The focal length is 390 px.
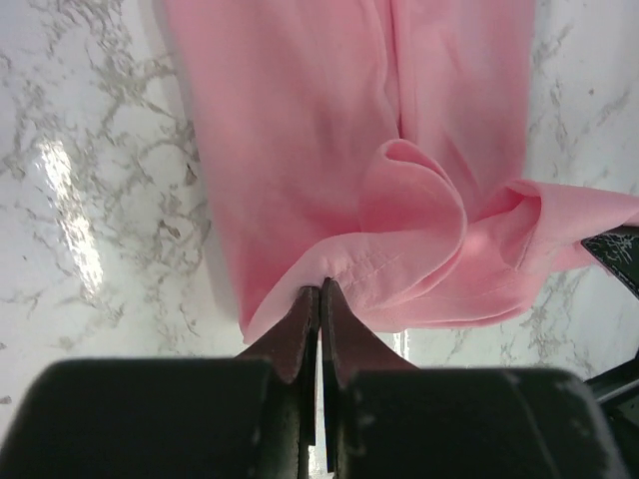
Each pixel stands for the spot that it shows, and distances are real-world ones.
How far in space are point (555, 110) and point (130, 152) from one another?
0.955ft

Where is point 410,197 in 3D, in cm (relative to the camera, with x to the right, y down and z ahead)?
(4.1, -2.1, 18.7)

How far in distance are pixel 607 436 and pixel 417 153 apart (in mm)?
170

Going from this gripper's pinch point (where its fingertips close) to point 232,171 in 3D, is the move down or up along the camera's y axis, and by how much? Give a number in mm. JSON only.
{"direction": "up", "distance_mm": 55}

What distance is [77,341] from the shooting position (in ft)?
0.681

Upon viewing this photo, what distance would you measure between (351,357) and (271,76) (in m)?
0.166

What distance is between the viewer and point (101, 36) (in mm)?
171

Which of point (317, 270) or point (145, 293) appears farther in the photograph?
point (145, 293)

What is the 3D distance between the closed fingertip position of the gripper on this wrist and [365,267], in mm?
20

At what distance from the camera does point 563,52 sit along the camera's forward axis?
27.6 cm

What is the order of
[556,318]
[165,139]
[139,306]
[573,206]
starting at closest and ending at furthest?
[573,206], [165,139], [139,306], [556,318]

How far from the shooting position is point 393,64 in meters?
0.225

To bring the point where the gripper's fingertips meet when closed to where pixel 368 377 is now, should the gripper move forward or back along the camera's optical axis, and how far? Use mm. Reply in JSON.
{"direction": "back", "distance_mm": 116}

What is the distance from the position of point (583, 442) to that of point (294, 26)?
211 millimetres

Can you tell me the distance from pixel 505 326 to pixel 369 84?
0.249m

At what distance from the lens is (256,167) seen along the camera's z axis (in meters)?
0.209

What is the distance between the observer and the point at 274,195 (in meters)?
0.217

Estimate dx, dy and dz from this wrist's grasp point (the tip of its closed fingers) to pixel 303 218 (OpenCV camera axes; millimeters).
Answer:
(-11, -32, 75)

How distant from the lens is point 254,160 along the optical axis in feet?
0.682

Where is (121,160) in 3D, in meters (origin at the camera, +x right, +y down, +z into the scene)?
(-0.099, -0.039, 0.189)

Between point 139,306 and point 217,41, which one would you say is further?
point 139,306

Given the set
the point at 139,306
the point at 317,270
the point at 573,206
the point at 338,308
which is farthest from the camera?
the point at 139,306

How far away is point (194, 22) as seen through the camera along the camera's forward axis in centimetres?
18.0

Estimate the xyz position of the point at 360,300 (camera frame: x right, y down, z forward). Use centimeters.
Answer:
(1.4, 2.4, 15.4)

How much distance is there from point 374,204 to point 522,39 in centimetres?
16.3

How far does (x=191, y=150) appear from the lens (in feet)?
0.657

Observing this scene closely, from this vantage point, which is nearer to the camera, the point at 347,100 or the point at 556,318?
the point at 347,100
